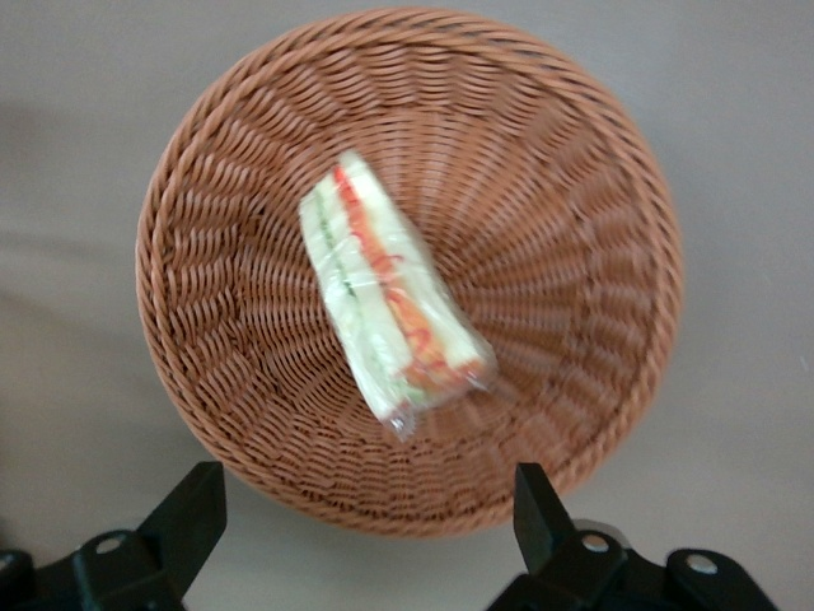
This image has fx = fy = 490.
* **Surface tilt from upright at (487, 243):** 85 deg
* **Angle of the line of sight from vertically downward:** 18 deg
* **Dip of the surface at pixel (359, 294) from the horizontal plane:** 51 deg
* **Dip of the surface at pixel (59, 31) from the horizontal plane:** 0 deg
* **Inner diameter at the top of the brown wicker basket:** 27.2 cm
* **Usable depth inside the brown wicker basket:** 4.6 cm
